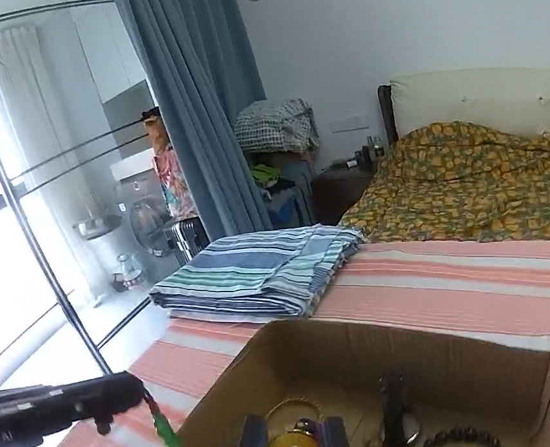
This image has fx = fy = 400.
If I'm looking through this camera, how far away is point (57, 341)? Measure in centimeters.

264.3

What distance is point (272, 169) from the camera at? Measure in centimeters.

242.4

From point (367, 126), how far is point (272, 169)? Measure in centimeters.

68.2

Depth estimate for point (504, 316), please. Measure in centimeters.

42.6

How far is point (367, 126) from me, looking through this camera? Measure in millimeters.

2481

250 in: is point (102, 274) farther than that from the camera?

no

